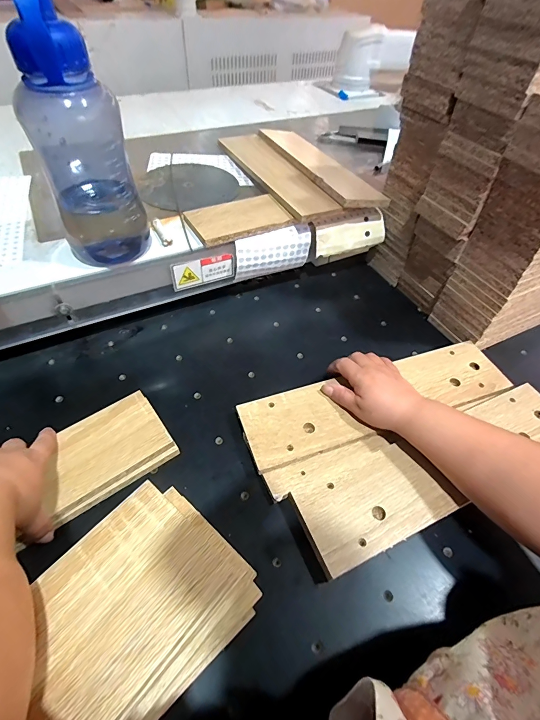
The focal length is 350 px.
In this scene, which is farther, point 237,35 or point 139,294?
point 237,35

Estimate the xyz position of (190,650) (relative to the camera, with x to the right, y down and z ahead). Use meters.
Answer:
(-0.057, 0.208, 0.254)

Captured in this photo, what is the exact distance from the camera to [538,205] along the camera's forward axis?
40.9cm

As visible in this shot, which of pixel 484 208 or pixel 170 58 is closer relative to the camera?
pixel 484 208

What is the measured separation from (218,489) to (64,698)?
0.751 ft

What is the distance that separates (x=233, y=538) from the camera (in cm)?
37.5

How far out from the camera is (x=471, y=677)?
203 millimetres

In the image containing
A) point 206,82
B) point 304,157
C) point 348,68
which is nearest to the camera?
point 304,157

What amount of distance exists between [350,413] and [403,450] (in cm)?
7.5

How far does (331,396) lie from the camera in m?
0.462

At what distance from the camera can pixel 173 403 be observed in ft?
1.567

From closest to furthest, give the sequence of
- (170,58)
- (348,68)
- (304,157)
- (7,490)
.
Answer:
(7,490)
(304,157)
(348,68)
(170,58)

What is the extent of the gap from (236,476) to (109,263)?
1.108 feet

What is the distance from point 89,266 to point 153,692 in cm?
46.2

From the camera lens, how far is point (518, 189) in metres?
0.422

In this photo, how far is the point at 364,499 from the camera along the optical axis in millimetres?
386

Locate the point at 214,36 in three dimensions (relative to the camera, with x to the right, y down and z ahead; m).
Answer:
(-0.280, -1.622, 1.778)

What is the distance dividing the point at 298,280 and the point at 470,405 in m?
0.352

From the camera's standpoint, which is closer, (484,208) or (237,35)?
(484,208)

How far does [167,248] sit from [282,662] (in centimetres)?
50.2

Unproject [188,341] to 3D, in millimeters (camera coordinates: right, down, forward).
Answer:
(-127, -28, 550)

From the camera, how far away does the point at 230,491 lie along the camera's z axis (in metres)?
0.410

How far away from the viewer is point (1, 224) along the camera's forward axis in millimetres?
527
